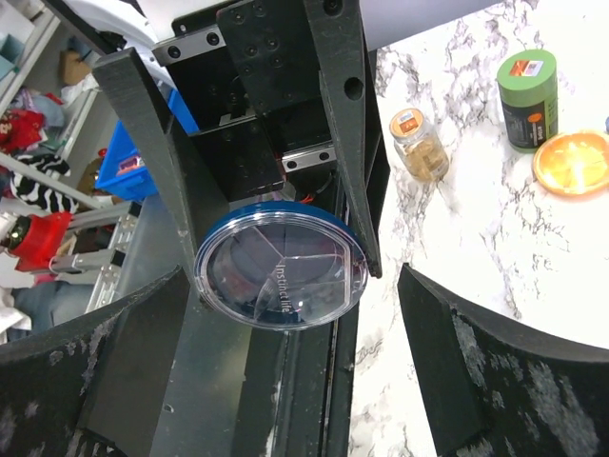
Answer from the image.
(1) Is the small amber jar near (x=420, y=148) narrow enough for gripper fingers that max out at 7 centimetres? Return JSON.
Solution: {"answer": true}
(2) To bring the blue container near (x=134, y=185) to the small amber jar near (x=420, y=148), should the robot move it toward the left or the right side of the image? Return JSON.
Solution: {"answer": "right"}
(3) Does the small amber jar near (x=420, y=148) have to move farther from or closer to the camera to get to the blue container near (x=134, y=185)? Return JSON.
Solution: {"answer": "farther"}
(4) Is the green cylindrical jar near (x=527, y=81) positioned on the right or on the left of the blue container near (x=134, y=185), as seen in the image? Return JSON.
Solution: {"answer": "right"}
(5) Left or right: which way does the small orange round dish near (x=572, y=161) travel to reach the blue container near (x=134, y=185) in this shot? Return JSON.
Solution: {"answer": "left"}
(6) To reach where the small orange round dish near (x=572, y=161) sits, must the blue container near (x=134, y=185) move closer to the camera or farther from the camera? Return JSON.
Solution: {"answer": "closer"}
